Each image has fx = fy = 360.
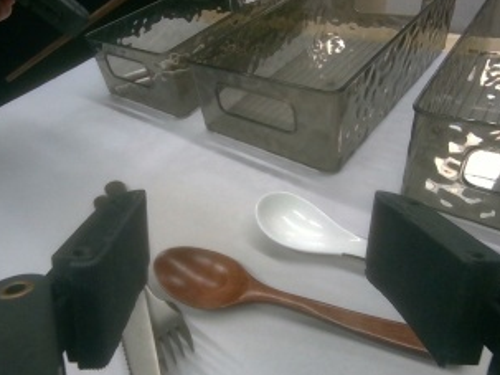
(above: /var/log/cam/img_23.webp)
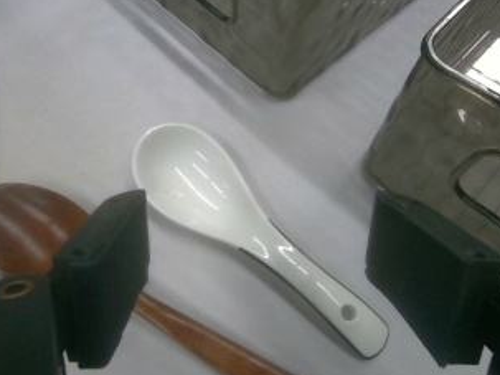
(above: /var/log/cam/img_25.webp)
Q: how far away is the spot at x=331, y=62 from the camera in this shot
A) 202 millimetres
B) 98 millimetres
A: A)
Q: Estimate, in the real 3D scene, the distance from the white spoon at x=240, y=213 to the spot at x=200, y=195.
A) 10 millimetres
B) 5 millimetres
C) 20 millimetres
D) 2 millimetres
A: C)
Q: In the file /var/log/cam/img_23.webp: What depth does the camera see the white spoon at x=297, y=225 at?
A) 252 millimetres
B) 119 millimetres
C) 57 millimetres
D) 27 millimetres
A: A)
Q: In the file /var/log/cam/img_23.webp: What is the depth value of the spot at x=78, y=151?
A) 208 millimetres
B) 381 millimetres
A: B)
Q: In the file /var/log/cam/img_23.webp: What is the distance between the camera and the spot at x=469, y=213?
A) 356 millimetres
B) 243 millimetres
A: B)
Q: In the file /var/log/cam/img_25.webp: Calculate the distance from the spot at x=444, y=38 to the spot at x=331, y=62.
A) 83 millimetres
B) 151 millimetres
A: A)
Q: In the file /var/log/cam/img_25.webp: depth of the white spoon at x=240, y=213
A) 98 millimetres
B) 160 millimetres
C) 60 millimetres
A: B)
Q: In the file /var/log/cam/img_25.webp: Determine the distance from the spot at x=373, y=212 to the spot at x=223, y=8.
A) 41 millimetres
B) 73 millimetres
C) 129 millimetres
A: C)
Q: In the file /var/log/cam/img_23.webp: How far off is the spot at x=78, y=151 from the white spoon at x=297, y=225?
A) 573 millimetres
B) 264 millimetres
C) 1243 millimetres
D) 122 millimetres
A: B)
